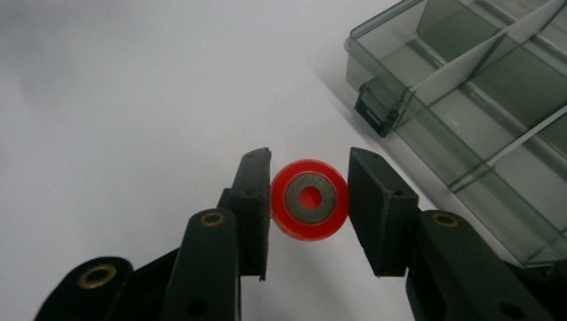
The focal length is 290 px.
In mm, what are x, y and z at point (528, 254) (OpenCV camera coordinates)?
(113, 44, 133)

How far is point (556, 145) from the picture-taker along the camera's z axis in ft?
0.528

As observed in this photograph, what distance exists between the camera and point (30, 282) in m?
0.167

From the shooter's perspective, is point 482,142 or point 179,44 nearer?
point 482,142

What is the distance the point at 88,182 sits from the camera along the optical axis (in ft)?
0.617

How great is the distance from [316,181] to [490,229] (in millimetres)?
118

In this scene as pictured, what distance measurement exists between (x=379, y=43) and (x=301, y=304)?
6.32 inches

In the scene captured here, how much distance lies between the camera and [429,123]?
0.142 metres

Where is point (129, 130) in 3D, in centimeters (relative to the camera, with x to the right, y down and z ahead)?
(-10.7, -2.1, 20.0)

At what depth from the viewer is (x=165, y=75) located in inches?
8.49

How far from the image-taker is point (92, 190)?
0.185 meters

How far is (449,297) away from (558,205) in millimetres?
157

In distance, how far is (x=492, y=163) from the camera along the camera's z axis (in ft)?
0.530

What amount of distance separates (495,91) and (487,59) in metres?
0.021

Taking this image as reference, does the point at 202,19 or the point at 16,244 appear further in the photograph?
the point at 202,19

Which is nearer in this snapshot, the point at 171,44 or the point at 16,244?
the point at 16,244

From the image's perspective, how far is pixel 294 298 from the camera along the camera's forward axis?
0.151m
